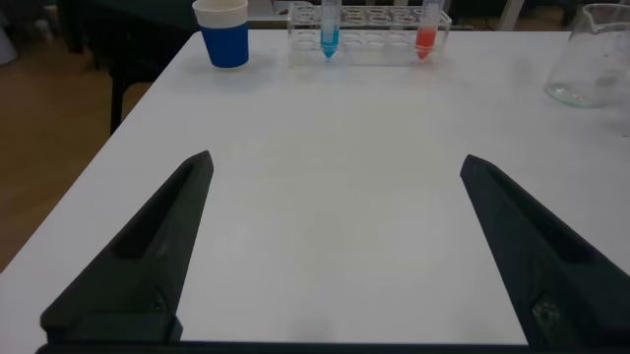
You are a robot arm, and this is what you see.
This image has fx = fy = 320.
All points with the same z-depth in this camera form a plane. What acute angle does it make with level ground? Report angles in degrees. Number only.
46
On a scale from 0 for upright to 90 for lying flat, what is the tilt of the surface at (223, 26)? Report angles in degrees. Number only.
5
